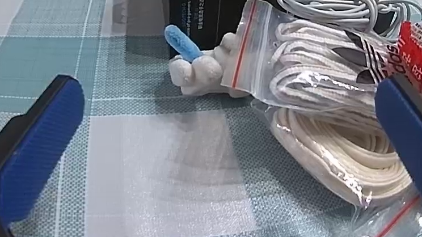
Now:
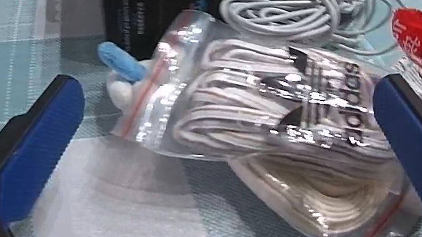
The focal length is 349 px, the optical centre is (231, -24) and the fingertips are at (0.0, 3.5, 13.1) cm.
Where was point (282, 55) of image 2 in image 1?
[341, 34]
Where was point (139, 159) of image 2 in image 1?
[192, 133]
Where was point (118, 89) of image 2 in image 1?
[179, 65]
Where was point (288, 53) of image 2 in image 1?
[346, 34]
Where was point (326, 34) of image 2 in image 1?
[366, 28]
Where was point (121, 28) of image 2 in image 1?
[184, 21]
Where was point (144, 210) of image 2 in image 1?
[192, 176]
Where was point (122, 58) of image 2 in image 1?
[184, 40]
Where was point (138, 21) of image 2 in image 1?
[198, 16]
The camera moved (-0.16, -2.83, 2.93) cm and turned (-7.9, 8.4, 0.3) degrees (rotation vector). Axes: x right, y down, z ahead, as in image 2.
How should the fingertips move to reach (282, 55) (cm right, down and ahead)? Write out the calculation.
Same point in image 1: (341, 34)
Lens distortion: small
Without the rotation = (341, 34) rotated by (7.9, -8.4, -0.3) degrees = (286, -16)
Shift in y = -16 - 55 = -71 px
Pixels from centre = -16 - (-24) = 8 px
Depth = (focal length * move down - pixels from centre * move ahead) / shift = (349 * (-2.83) - 8 * 2.93) / (-71) = (-987.67 - 23.44) / (-71) = -1011.11 / (-71) = 14.2 cm
Right of the camera = (x - centre x) * depth / focal length = (282 - 231) * 14.2 / 349 = 2.1 cm
Down from the camera = (y - centre y) * depth / focal length = (55 - (-24)) * 14.2 / 349 = 3.2 cm
From the fingertips = (right, down, depth) - fingertips = (2.1, 3.2, 14.2) - (0.0, 3.5, 13.1) = (2.1, -0.3, 1.1) cm
Between the fingers? maybe
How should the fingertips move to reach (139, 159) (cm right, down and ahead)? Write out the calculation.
Same point in image 1: (192, 133)
Lens distortion: too large to triangulate
Estimated depth ~ 14.7 cm
Right of the camera ~ -4.4 cm
Down from the camera ~ 8.8 cm
From the fingertips = (right, down, depth) - fingertips = (-4.4, 8.8, 14.7) - (0.0, 3.5, 13.1) = (-4.4, 5.3, 1.6) cm
Between the fingers? no
